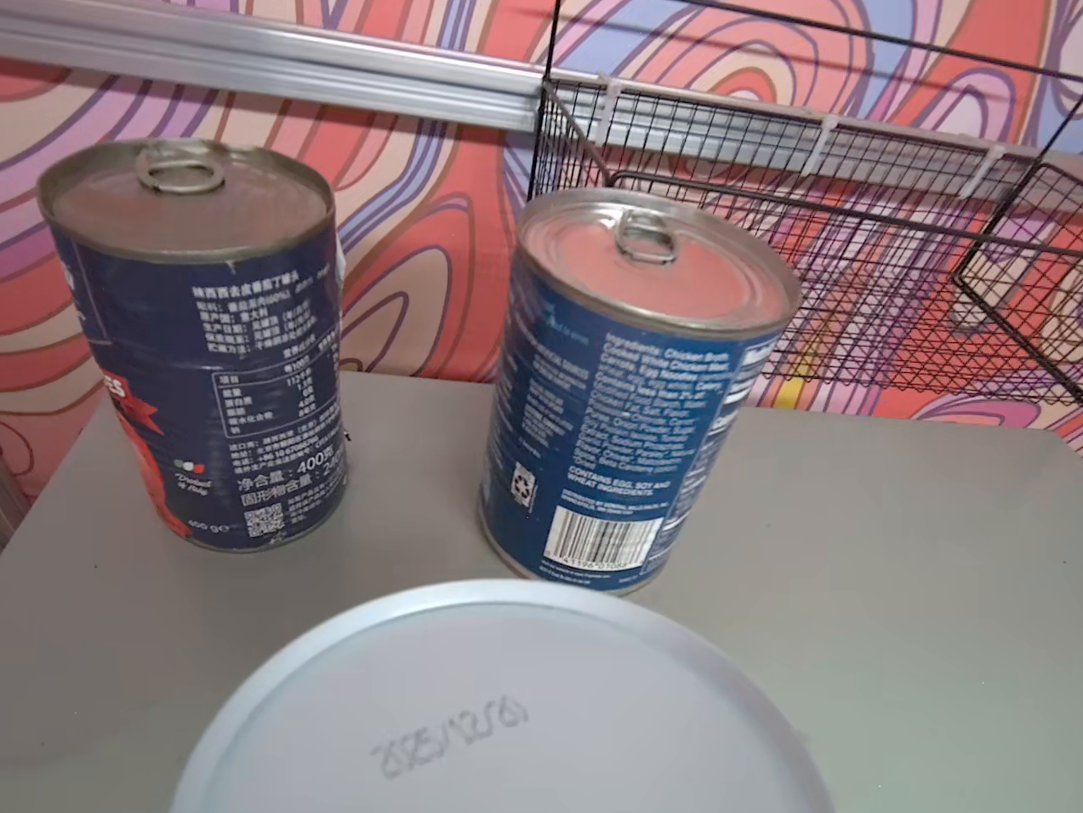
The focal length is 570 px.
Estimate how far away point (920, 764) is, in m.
0.194
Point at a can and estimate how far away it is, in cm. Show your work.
Pixel: (192, 228)
Edge pixels: (103, 374), (340, 291)
Size in the image = sqrt((340 - 103)^2 + (374 - 291)^2) = 251 px
Actual size ≈ 7.0 cm
Distance from the camera = focal length * actual size / size in the image = 570 * 7.0 / 251 = 15.9 cm
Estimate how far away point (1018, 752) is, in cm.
20.3
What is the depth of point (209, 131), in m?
0.368
